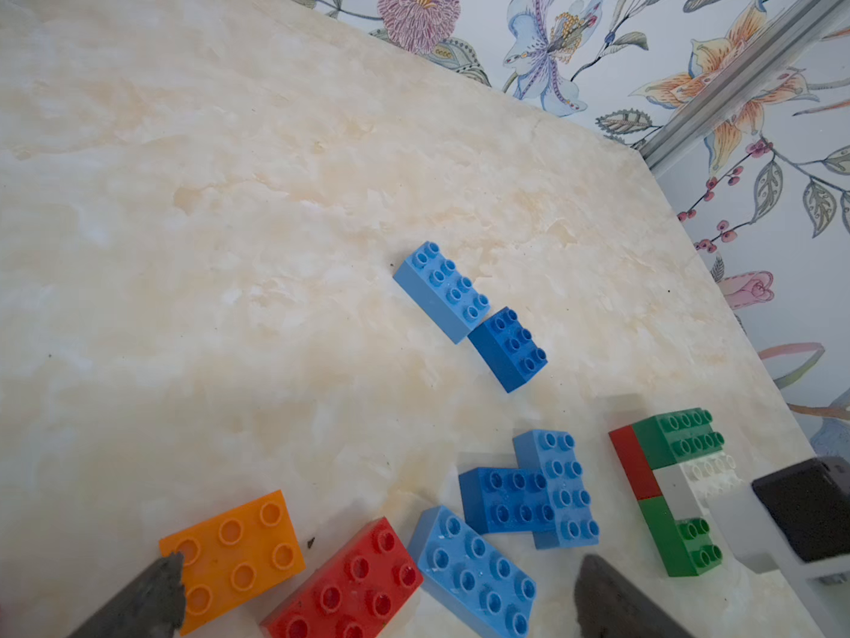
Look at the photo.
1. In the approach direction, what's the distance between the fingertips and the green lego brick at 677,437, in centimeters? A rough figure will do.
16 centimeters
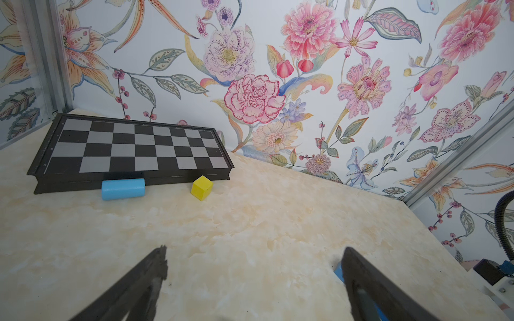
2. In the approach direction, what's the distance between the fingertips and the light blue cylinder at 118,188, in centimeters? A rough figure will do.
17 centimeters
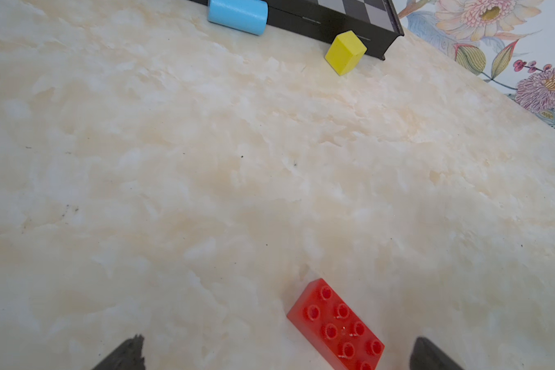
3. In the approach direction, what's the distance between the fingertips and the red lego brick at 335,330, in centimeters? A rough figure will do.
6 centimeters
